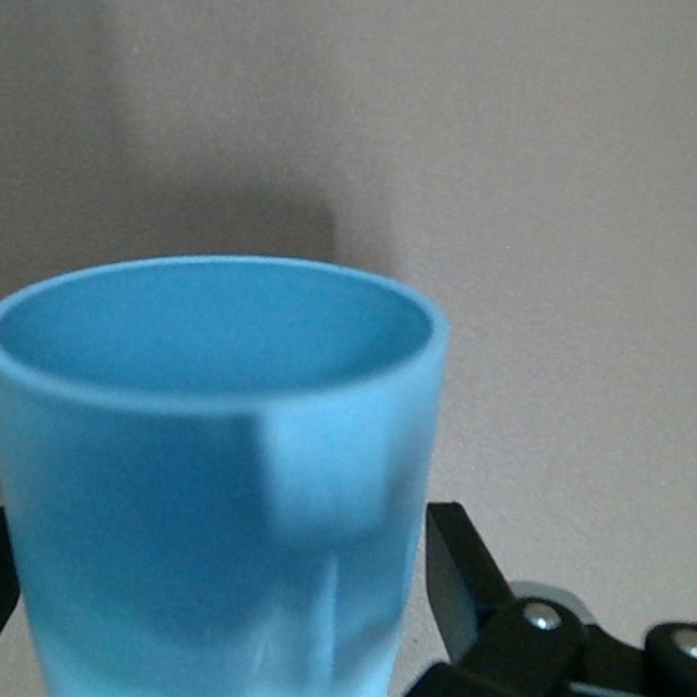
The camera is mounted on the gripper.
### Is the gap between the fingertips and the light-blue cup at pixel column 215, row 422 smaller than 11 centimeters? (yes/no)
Yes.

